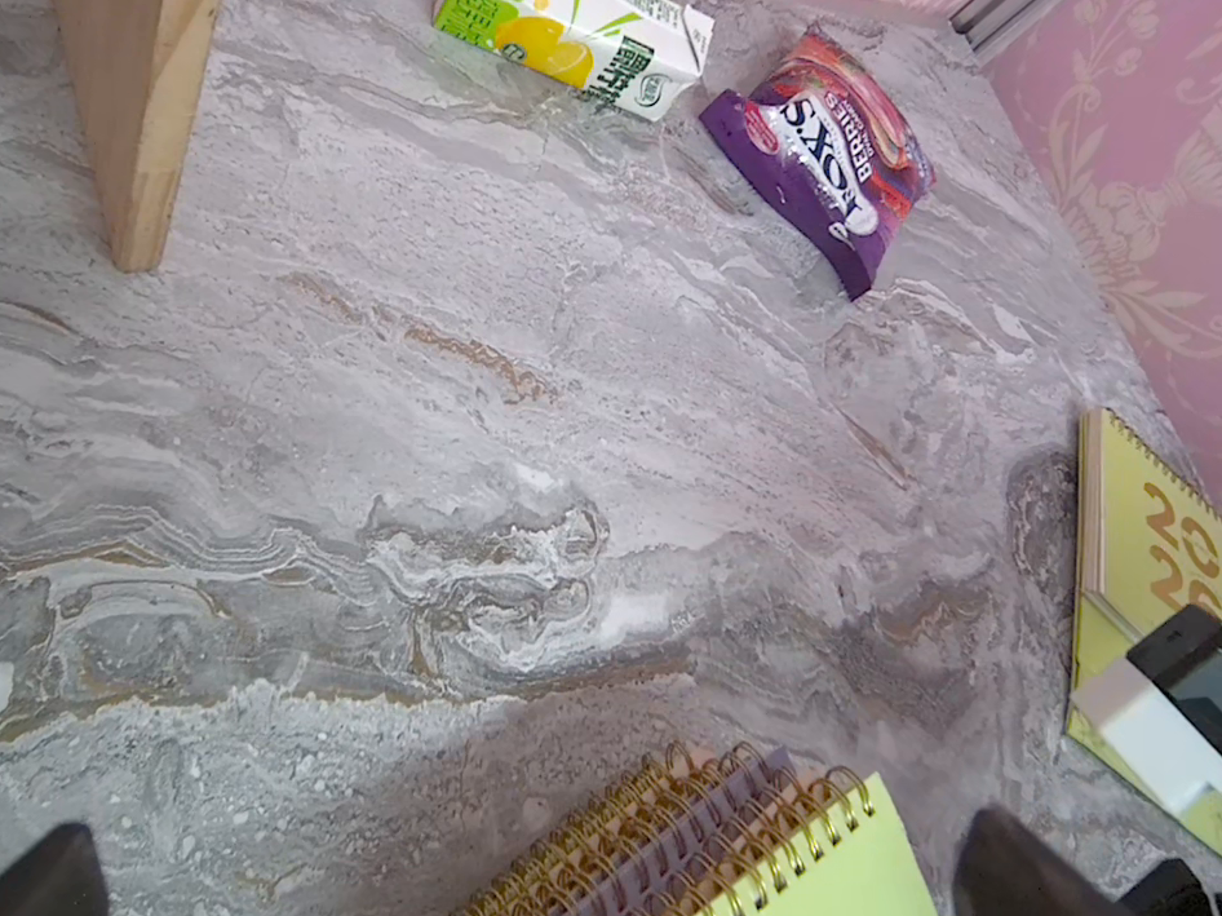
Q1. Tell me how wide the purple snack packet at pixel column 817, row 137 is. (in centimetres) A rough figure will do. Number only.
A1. 11

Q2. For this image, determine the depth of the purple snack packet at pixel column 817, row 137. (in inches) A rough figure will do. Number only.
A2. 19

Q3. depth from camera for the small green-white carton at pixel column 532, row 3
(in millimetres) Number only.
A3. 413

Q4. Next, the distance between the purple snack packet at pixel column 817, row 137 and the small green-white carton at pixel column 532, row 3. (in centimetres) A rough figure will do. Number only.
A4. 18

